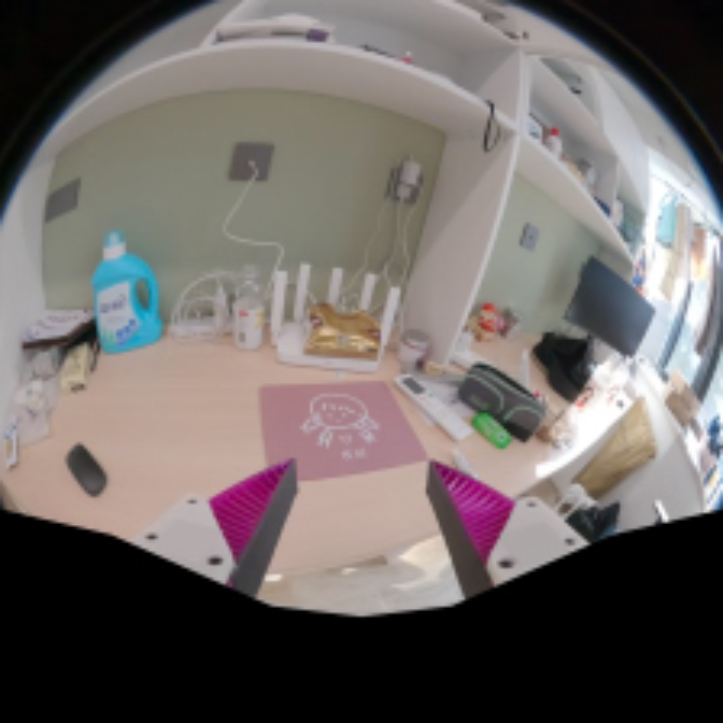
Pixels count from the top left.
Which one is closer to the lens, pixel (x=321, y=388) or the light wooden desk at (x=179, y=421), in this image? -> The light wooden desk at (x=179, y=421).
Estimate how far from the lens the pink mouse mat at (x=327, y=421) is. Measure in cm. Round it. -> 48cm.
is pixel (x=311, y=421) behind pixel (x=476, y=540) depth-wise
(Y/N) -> Y.
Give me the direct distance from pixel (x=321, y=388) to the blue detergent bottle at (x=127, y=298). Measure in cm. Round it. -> 47cm.
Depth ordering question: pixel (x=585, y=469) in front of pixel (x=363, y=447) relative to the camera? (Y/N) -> N.
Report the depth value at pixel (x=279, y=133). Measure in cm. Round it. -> 45cm.
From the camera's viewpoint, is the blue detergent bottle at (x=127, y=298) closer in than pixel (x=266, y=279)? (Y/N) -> Y.
